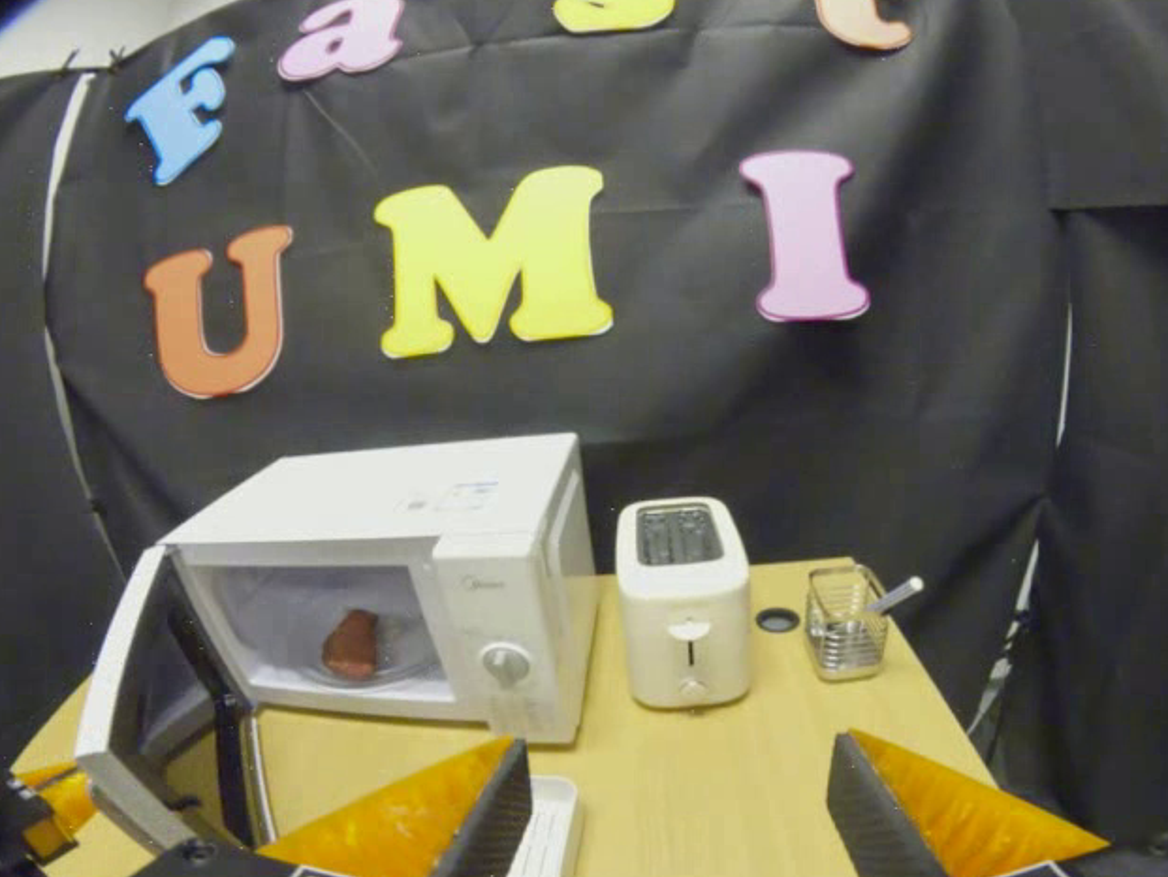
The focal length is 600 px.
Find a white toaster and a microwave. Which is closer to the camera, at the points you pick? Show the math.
White toaster: pixel (678, 539), depth ≈ 60.1 cm
Microwave: pixel (377, 586), depth ≈ 70.6 cm
Compare the depths: 60.1 < 70.6
Answer: white toaster
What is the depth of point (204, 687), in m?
0.471
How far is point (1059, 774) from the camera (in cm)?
79.4
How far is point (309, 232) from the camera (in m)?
0.714
